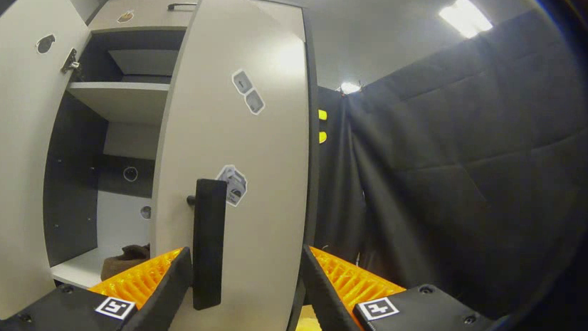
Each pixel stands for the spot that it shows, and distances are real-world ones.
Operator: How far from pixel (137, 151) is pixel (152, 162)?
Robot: 0.063 m.
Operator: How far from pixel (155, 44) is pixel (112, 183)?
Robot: 0.463 m.
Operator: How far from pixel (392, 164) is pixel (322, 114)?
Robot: 0.536 m.
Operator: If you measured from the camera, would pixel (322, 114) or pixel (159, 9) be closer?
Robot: Pixel (159, 9).
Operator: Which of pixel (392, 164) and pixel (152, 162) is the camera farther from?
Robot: Pixel (392, 164).
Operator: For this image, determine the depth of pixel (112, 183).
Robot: 0.501 m.
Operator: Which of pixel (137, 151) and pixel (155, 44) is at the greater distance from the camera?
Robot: Pixel (137, 151).
